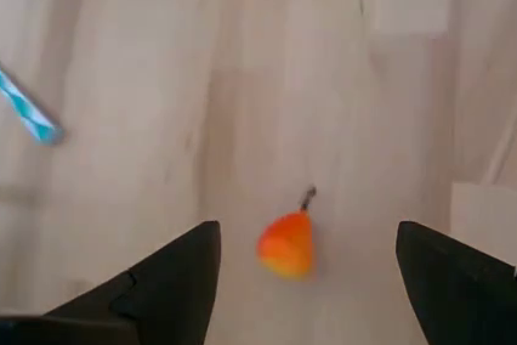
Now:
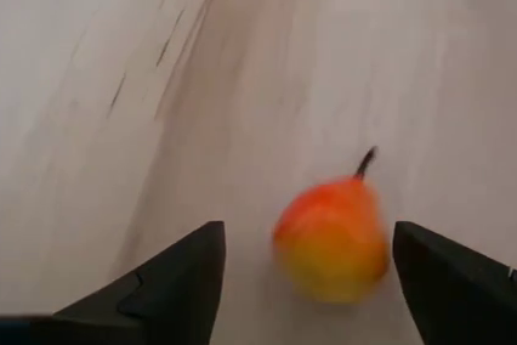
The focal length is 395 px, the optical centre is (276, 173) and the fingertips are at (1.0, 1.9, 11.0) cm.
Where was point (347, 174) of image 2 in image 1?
[296, 209]
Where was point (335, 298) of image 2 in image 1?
[291, 281]
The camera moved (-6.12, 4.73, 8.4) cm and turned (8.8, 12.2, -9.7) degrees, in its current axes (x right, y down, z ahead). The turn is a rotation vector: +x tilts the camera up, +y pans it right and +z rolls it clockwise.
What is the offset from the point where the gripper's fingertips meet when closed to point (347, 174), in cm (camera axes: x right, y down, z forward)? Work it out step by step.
Same point in image 1: (296, 209)
Lens distortion: small
With the camera's turn undone = (296, 209) rotated by (-8.8, -12.2, 9.7) degrees = (199, 268)
Shift in x = 199 − 347 = -148 px
Pixels from centre = 199 − 276 = -77 px
Depth = (focal length × move right − pixels from centre × move ahead) ÷ shift = (395 × (-6.12) − (-77) × 8.4) ÷ (-148) = (-2417.4 − (-646.8)) ÷ (-148) = -1770.6 ÷ (-148) = 12.0 cm
Right of the camera = (x − centre x) × depth ÷ focal length = (347 − 276) × 12.0 ÷ 395 = 2.2 cm
Down from the camera = (y − centre y) × depth ÷ focal length = (174 − 173) × 12.0 ÷ 395 = 0.0 cm
From the fingertips = (right, down, depth) − fingertips = (2.2, 0.0, 12.0) − (1.0, 1.9, 11.0) = (1.2, -1.9, 1.0) cm
Between the fingers? no
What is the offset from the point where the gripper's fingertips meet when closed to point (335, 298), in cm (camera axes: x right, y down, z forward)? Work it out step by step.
Same point in image 1: (291, 281)
Lens distortion: small
With the camera's turn undone = (291, 281) rotated by (-8.8, -12.2, 9.7) degrees = (179, 346)
Shift in x = 179 − 335 = -156 px
Pixels from centre = 179 − 276 = -97 px
Depth = (focal length × move right − pixels from centre × move ahead) ÷ shift = (395 × (-6.12) − (-97) × 8.4) ÷ (-156) = (-2417.4 − (-814.8)) ÷ (-156) = -1602.6 ÷ (-156) = 10.3 cm
Right of the camera = (x − centre x) × depth ÷ focal length = (335 − 276) × 10.3 ÷ 395 = 1.5 cm
Down from the camera = (y − centre y) × depth ÷ focal length = (298 − 173) × 10.3 ÷ 395 = 3.3 cm
From the fingertips = (right, down, depth) − fingertips = (1.5, 3.3, 10.3) − (1.0, 1.9, 11.0) = (0.5, 1.4, -0.7) cm
Between the fingers? maybe
